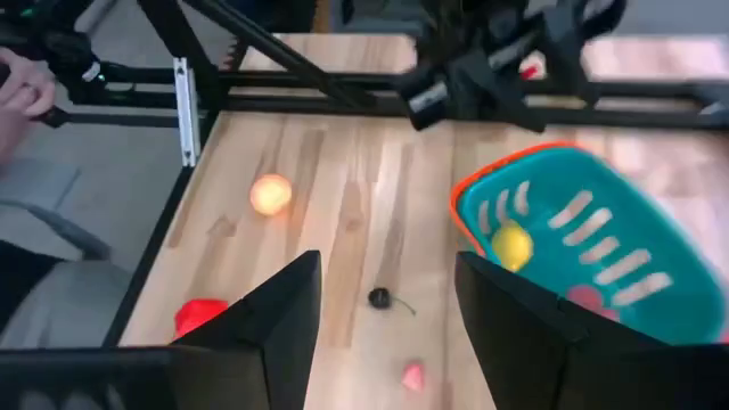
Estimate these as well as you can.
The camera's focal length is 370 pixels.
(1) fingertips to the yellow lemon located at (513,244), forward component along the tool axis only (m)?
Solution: 0.264
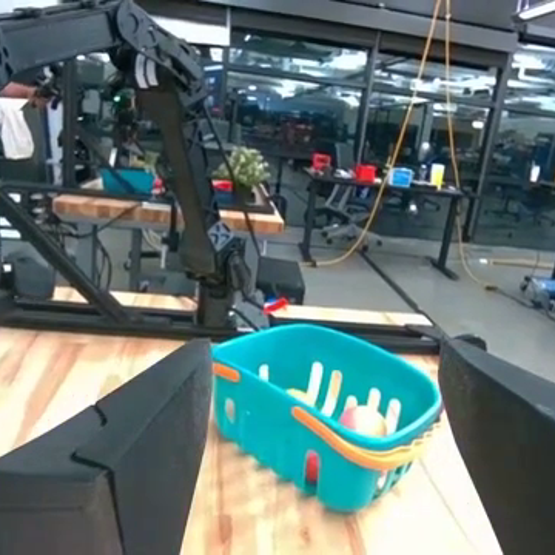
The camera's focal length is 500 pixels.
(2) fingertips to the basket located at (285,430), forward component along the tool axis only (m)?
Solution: 0.276
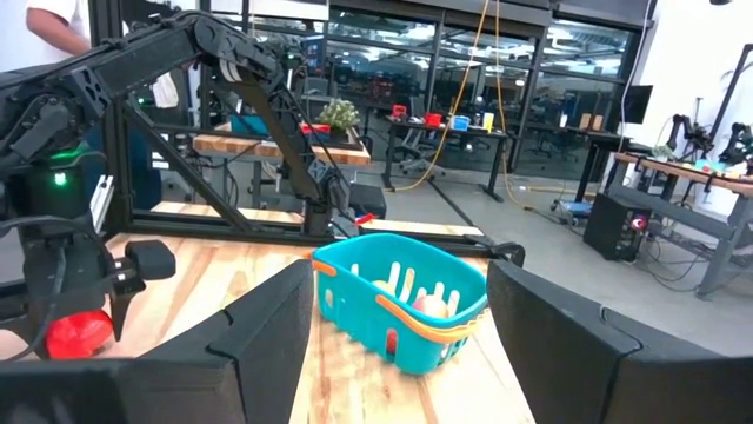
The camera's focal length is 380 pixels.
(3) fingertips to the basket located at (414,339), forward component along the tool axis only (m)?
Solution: 0.250
